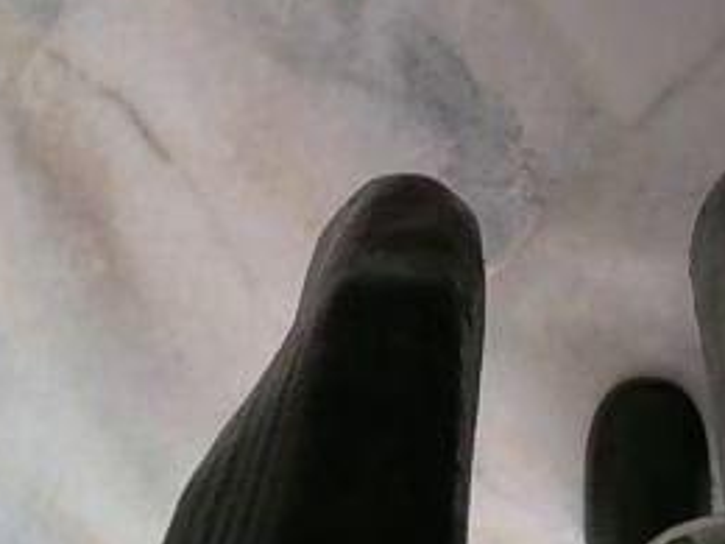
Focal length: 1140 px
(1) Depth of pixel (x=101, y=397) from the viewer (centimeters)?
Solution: around 69 centimeters
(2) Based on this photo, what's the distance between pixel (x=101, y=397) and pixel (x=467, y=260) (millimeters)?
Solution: around 607 millimeters
